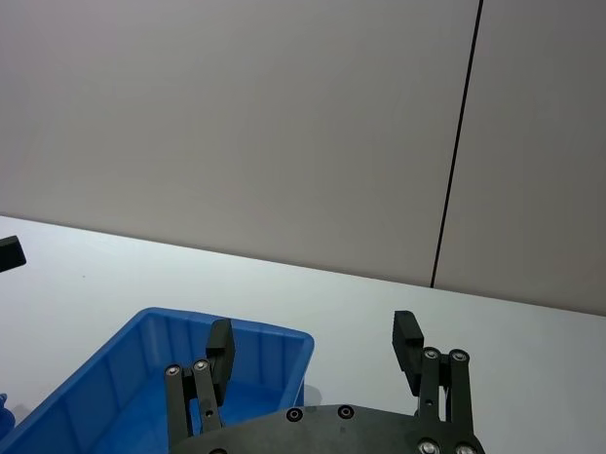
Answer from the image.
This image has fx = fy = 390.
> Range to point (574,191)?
The camera is 46.5 centimetres from point (574,191).
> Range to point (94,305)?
The camera is 50.7 centimetres from point (94,305).
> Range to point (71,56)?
The camera is 59.8 centimetres from point (71,56).
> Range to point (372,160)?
The camera is 52.9 centimetres from point (372,160).
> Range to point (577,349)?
The camera is 44.6 centimetres from point (577,349).
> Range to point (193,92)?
The camera is 56.8 centimetres from point (193,92).
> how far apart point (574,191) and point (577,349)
Around 18.8 centimetres, point to point.
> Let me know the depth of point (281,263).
I'd say 63.4 centimetres.
